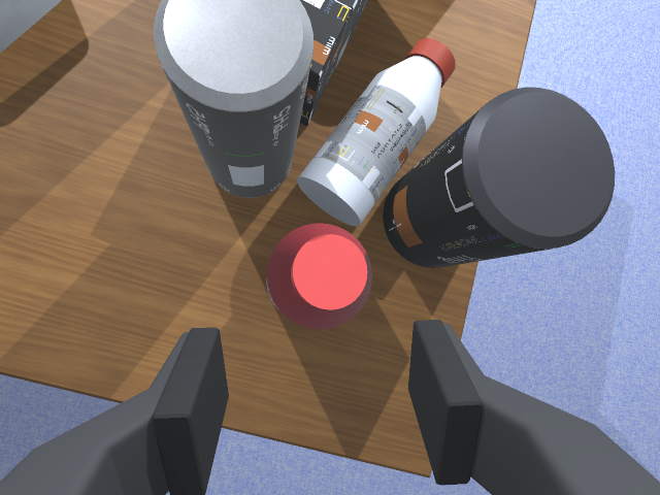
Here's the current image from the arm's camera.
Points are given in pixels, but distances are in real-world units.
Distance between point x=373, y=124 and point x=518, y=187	10 cm
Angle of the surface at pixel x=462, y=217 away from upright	0°
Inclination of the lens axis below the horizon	79°
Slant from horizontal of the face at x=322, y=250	0°
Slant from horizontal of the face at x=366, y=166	14°
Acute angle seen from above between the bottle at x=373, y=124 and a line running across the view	55°
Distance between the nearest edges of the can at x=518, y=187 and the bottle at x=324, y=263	3 cm
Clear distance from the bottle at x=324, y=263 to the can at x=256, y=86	3 cm
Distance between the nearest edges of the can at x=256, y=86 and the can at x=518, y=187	6 cm
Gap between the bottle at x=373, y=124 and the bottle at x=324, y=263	2 cm
